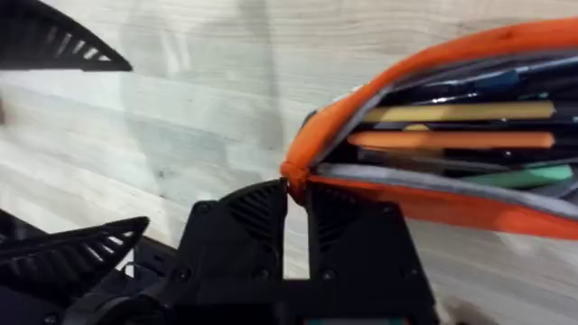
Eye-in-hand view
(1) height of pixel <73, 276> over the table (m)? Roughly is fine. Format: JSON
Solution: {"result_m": 0.17}
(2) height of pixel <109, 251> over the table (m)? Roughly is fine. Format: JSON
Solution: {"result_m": 0.16}
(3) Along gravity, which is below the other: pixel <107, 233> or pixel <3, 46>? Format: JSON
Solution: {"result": "pixel <107, 233>"}
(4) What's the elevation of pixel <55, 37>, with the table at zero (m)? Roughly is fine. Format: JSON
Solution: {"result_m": 0.16}
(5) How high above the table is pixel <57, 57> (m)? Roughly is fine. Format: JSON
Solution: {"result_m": 0.16}
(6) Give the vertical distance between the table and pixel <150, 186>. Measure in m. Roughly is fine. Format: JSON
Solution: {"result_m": 0.00}
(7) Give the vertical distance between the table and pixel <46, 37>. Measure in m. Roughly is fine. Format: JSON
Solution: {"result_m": 0.16}
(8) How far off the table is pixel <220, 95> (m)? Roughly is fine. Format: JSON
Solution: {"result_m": 0.00}
